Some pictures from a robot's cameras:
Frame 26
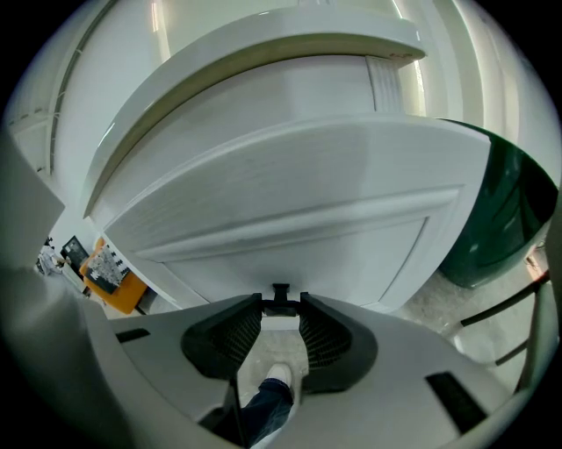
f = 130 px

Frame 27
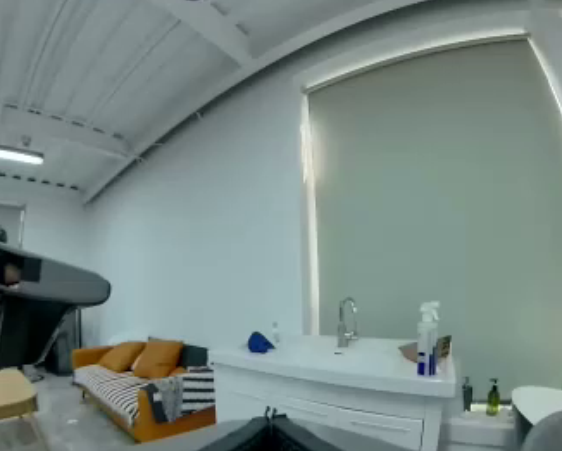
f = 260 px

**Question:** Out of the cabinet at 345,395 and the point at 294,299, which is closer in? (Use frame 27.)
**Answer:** cabinet at 345,395

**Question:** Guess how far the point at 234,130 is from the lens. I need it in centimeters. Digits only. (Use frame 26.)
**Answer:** 14.2

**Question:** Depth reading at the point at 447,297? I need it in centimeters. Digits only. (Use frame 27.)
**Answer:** 119.4

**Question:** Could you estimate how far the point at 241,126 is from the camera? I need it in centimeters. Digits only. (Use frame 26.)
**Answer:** 13.8

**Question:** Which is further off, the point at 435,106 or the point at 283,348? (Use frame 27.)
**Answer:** point at 435,106

